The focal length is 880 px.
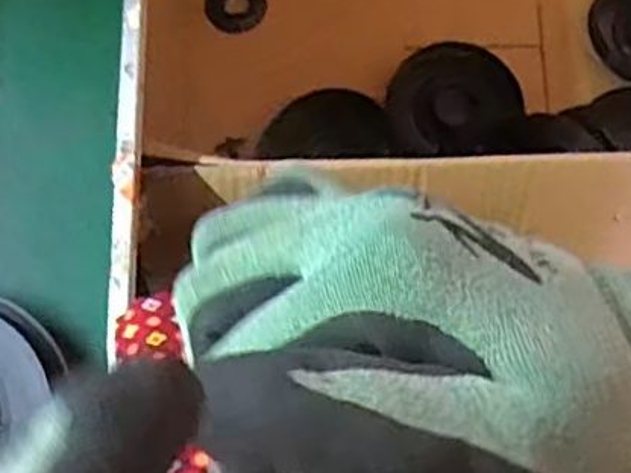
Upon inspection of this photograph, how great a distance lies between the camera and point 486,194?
49.2cm

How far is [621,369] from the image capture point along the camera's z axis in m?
0.184

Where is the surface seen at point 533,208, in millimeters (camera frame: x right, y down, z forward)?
(121, -16, 501)

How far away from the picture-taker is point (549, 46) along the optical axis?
0.895 m

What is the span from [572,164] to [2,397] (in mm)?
319

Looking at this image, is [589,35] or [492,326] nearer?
[492,326]

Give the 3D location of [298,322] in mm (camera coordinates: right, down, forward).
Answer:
(-4, 18, 184)

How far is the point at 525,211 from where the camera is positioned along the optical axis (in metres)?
0.499

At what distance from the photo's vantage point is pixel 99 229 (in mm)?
430

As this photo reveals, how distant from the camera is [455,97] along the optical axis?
82.3 cm

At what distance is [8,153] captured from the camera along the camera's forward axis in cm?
44.0

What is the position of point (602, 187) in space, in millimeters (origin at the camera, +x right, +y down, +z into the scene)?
(159, -27, 500)

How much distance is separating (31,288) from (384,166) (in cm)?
19.6

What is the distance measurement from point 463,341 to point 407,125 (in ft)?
2.159

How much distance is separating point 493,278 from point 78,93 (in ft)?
1.051

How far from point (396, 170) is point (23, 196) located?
19.7 centimetres

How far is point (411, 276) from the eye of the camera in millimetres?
181

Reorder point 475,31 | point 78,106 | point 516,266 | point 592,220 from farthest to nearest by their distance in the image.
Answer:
1. point 475,31
2. point 592,220
3. point 78,106
4. point 516,266

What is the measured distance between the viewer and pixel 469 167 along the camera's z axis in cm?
48.8

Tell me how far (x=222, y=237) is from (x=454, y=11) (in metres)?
0.739

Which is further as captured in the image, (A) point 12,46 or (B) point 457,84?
(B) point 457,84

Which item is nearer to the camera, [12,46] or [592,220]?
[12,46]

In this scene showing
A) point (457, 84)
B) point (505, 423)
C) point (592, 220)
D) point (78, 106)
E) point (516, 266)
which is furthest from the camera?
point (457, 84)
